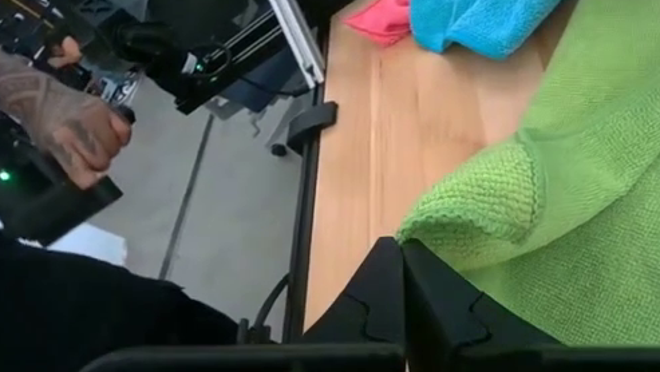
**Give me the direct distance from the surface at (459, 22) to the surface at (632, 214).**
roughly 18.2 centimetres

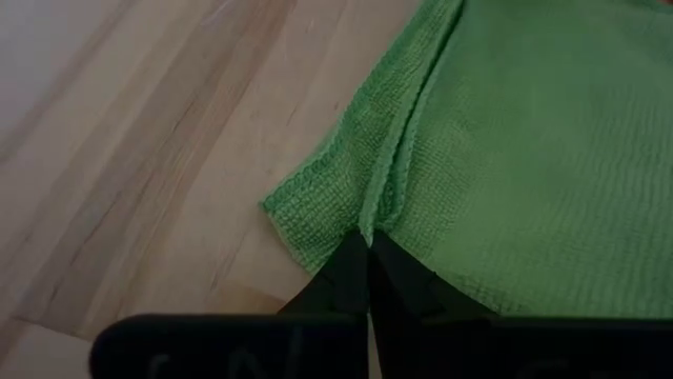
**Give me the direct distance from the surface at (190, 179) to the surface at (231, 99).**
roughly 2.8 centimetres

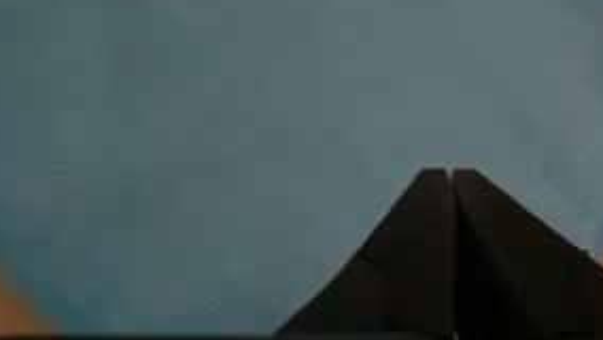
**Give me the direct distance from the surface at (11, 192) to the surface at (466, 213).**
roughly 9.6 centimetres

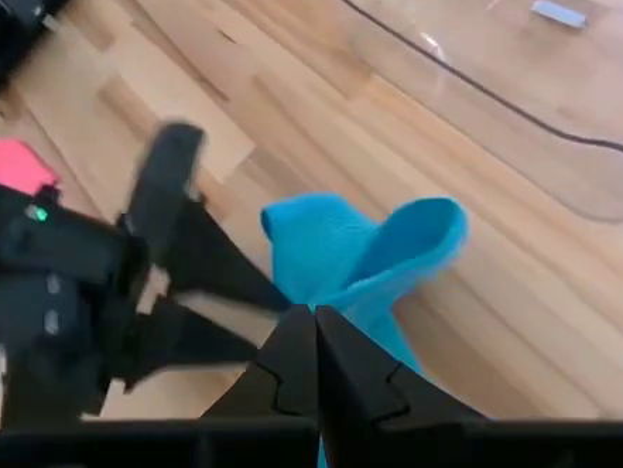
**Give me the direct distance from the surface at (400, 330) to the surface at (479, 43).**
roughly 20.3 centimetres

